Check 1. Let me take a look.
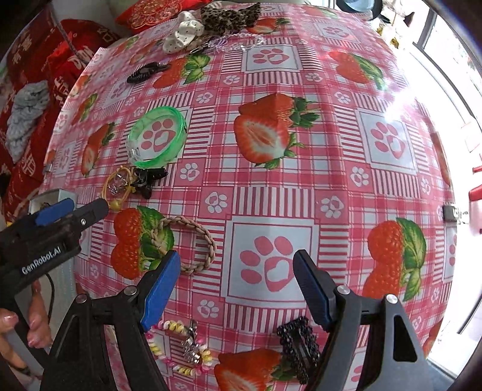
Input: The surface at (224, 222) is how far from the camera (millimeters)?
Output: 153
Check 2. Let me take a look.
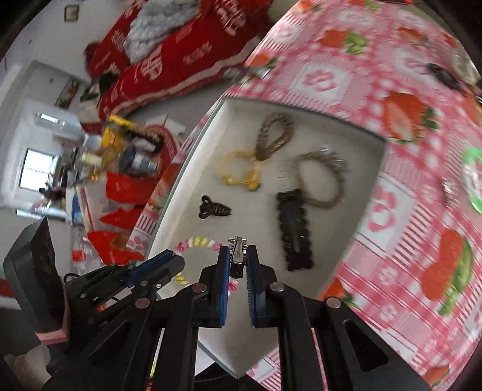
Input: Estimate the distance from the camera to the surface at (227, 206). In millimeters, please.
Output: 223
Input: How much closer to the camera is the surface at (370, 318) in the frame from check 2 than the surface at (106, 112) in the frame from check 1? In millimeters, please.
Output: 104
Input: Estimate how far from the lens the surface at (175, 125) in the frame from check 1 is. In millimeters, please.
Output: 185
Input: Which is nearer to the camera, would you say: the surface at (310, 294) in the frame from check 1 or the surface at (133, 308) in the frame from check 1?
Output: surface at (133, 308) in the frame from check 1
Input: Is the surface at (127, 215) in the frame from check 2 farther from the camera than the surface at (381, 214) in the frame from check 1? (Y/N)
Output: Y.
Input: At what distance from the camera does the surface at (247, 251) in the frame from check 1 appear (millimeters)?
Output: 145
